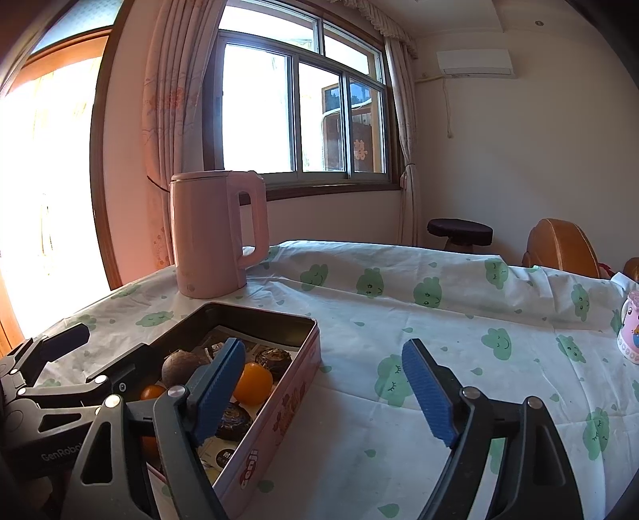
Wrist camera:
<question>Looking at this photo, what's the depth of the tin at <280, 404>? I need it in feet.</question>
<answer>0.5 ft.</answer>
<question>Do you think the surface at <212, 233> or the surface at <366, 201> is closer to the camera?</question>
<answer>The surface at <212, 233>.</answer>
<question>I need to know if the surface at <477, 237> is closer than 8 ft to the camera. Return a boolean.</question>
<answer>True</answer>
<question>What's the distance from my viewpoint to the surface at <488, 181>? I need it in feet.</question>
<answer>6.0 ft.</answer>
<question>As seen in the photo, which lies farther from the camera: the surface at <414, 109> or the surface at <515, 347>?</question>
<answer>The surface at <414, 109>.</answer>
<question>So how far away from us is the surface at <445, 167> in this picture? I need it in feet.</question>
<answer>6.8 ft.</answer>
